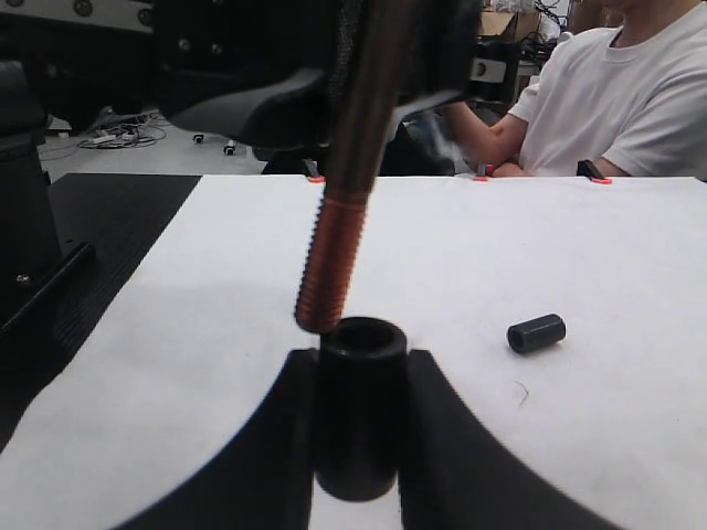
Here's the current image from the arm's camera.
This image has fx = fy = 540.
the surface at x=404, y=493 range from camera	9.7 cm
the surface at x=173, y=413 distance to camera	28.1 cm
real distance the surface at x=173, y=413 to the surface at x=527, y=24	194.7 cm
